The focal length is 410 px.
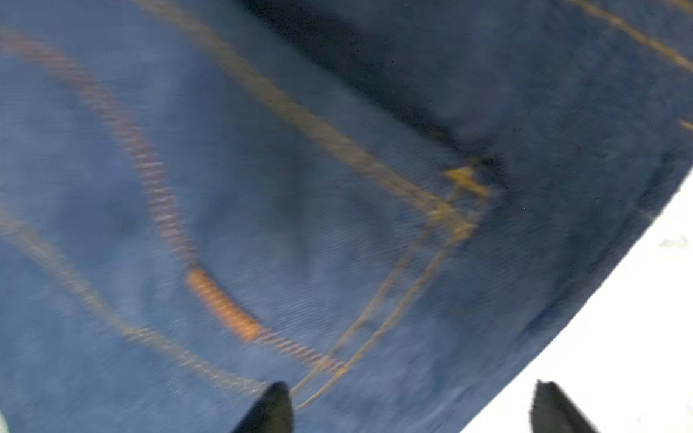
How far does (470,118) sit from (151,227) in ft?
0.39

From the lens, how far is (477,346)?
133 mm

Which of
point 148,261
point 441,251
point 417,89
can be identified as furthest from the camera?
point 148,261

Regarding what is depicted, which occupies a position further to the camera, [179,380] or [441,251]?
[179,380]

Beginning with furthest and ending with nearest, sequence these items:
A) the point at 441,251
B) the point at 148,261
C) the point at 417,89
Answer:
the point at 148,261, the point at 441,251, the point at 417,89

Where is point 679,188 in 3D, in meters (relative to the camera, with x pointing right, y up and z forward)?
(0.080, 0.006, 0.088)

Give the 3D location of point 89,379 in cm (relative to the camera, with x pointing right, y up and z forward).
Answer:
(-12.1, -7.1, 22.4)

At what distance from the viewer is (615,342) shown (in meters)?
0.11

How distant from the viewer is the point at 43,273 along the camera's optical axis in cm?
20.2

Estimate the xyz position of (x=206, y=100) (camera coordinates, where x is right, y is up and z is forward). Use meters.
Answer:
(-0.041, 0.033, 0.125)

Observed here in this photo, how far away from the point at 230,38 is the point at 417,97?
0.05m

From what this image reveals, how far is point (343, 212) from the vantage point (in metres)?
0.13

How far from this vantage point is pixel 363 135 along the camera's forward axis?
0.375 feet

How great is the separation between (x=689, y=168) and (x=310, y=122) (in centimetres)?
9.7

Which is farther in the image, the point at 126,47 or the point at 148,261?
the point at 148,261

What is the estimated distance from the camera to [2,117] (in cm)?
16.5

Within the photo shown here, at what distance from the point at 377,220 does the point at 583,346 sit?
0.233ft

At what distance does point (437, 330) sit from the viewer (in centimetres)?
13.6

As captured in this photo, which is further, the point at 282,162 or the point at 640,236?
the point at 282,162

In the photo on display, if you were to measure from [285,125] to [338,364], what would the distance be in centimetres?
8.7

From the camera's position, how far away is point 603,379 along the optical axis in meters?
0.12

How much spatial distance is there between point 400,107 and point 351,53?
0.060ft

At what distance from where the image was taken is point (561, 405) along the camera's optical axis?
0.266ft
